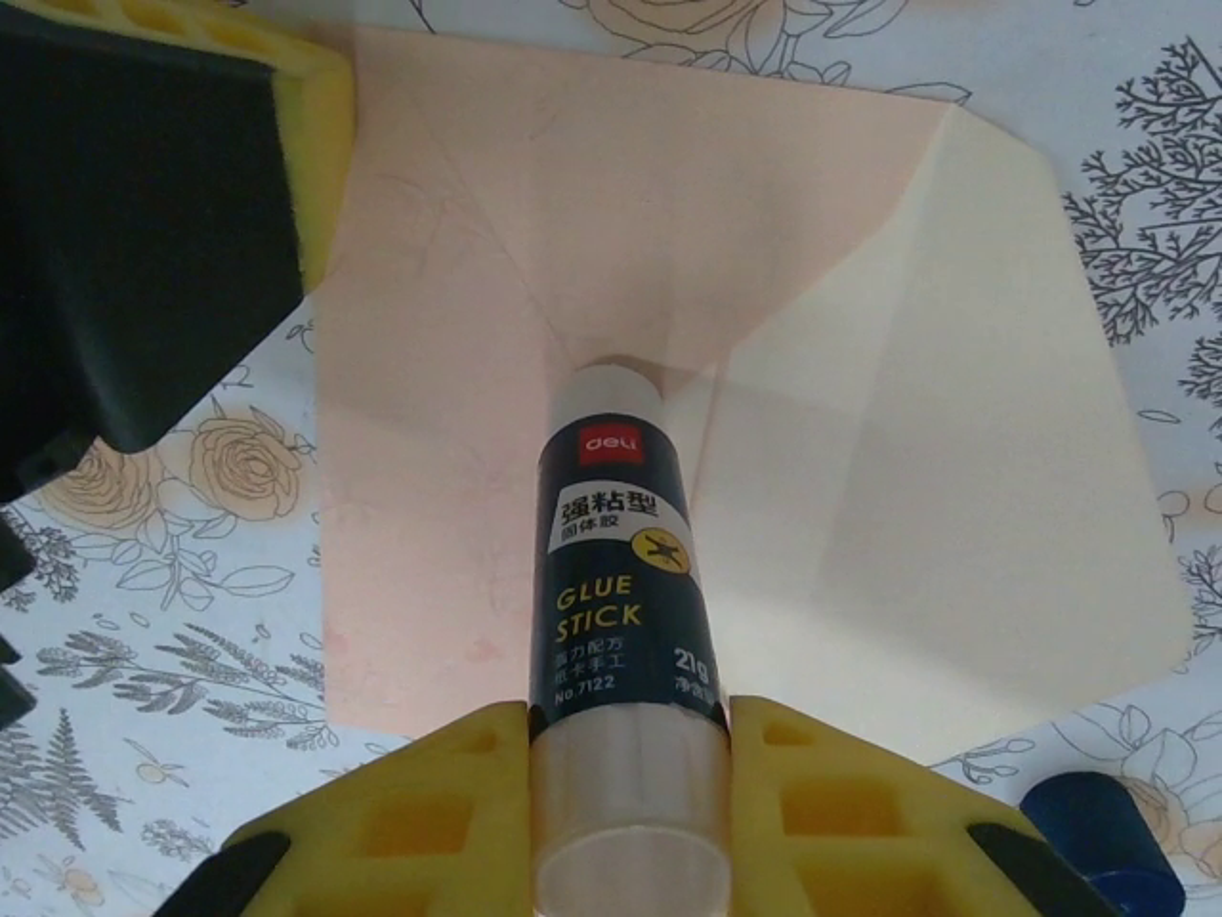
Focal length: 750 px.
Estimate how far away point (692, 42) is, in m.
0.124
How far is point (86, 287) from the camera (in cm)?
8.8
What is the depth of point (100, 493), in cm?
17.9
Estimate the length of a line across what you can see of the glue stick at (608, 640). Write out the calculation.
True span ≈ 2.1 cm
Edges: (533, 640), (709, 640)
Apparent span = 709 − 533 = 176 px
